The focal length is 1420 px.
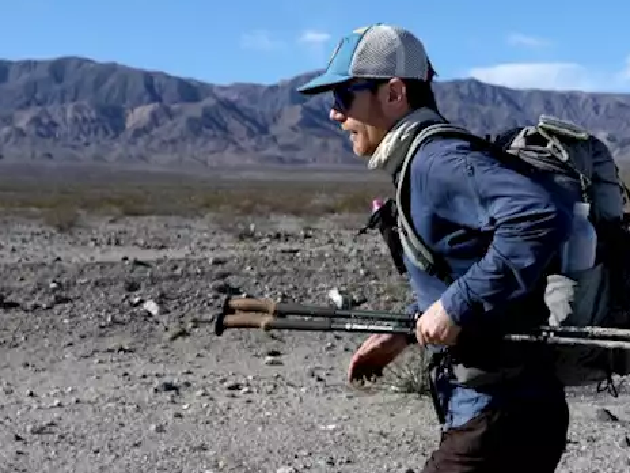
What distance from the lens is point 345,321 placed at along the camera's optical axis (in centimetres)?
332

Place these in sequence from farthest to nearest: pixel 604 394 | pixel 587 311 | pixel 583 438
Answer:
pixel 604 394, pixel 583 438, pixel 587 311

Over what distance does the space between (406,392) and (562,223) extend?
19.8 feet

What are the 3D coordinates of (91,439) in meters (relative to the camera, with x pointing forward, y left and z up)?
(7.76, 1.20, -1.10)

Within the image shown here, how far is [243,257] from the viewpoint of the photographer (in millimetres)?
17718

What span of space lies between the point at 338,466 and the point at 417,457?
1.38ft

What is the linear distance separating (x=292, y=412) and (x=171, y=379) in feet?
5.47

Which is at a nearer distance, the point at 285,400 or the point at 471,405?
the point at 471,405

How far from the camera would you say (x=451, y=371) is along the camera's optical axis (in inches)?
121

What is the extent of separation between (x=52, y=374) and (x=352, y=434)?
3.45 metres

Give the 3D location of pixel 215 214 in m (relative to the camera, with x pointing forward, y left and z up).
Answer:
(39.69, 2.72, 0.60)

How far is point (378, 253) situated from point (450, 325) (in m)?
15.8

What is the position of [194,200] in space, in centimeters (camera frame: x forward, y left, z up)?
(5523, 456, 136)

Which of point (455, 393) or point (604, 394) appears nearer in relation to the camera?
point (455, 393)

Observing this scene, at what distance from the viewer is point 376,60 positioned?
303 centimetres

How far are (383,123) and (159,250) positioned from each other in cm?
1981

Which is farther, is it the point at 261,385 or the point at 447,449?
the point at 261,385

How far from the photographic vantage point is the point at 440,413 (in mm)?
3187

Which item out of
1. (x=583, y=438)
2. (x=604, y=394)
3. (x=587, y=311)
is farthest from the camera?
(x=604, y=394)

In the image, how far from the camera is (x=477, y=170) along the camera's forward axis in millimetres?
2824

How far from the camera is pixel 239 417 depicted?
8.34m

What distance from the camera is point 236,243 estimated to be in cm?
2379

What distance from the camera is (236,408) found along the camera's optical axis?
868 centimetres
